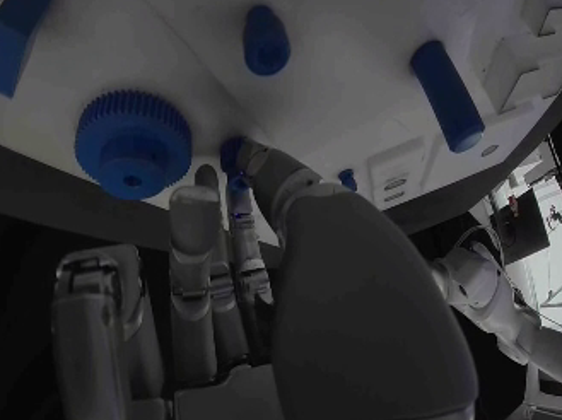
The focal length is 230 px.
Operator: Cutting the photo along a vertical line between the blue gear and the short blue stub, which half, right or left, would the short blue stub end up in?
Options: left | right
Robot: right
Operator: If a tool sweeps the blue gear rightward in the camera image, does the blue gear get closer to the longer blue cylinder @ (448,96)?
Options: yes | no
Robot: yes
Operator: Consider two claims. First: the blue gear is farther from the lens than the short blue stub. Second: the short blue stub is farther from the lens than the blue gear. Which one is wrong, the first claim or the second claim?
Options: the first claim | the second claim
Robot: the second claim
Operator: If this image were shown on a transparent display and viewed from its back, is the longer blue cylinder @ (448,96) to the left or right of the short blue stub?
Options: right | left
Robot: left
